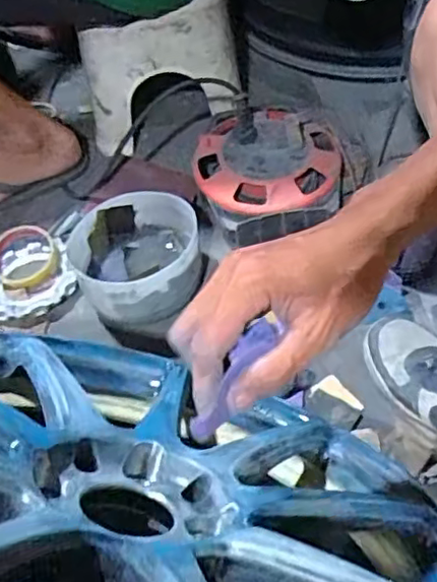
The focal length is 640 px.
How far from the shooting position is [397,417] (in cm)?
70.7

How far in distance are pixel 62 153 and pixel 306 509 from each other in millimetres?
686

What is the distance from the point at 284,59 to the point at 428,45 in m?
0.588

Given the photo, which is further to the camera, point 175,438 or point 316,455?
point 316,455

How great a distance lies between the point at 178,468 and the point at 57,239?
0.509m

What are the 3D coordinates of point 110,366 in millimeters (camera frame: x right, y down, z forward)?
(-95, 66, 600)

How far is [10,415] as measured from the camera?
43.0 cm

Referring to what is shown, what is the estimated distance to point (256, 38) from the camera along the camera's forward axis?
106.0 centimetres

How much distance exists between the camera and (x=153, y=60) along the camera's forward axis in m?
0.866

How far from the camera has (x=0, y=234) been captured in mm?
909

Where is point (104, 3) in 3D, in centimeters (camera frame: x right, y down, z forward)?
(-13.8, -35.1, 77.0)

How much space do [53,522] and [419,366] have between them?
471 millimetres

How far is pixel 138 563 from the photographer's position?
32.7 centimetres

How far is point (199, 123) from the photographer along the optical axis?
1.022 m

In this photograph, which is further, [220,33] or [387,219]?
[220,33]

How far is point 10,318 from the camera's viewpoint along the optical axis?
829 millimetres

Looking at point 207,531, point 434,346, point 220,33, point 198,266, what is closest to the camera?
point 207,531

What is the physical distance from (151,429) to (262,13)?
2.595 feet

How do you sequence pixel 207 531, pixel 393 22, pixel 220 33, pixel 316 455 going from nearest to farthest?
pixel 207 531 < pixel 316 455 < pixel 220 33 < pixel 393 22

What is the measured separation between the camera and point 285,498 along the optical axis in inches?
16.50

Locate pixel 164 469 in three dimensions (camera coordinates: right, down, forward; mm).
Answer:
(-36, 123, 468)

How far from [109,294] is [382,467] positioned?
36.8 centimetres

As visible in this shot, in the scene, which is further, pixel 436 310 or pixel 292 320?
pixel 436 310
